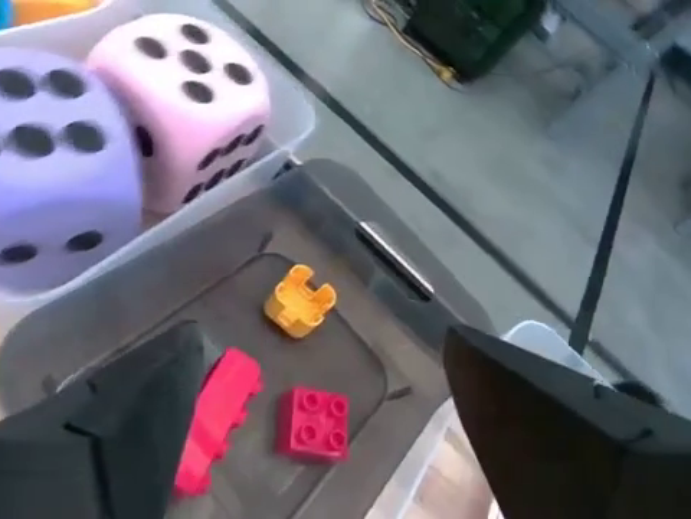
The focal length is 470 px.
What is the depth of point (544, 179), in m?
2.337
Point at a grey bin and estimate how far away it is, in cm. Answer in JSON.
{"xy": [387, 267], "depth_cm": 26.9}
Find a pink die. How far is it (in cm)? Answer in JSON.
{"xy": [180, 100], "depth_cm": 22.3}
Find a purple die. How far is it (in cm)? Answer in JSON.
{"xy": [15, 159], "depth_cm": 17.1}
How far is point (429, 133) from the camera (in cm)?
213.1
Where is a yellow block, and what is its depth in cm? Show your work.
Pixel: (303, 300)
Edges: (278, 284), (323, 322)
Size in pixels = √((323 - 278)² + (322 - 284)²) = 59 px
True size ≈ 3.4 cm
Depth = focal length · true size / size in pixels = 470 · 3.4 / 59 = 27.1 cm
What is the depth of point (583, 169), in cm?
256.8
